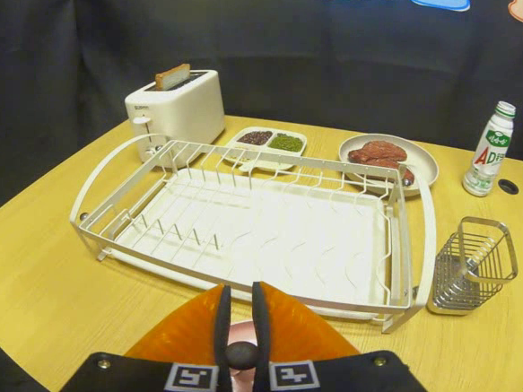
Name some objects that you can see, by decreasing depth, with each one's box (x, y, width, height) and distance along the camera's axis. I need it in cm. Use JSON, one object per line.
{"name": "white toaster", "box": [125, 70, 100, 91], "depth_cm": 57.3}
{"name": "raw meat", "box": [348, 141, 59, 22], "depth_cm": 57.3}
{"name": "bread slice", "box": [155, 64, 35, 27], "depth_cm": 55.9}
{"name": "white plate", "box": [338, 134, 101, 62], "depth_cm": 51.5}
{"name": "white dish rack", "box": [69, 135, 364, 198], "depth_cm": 38.9}

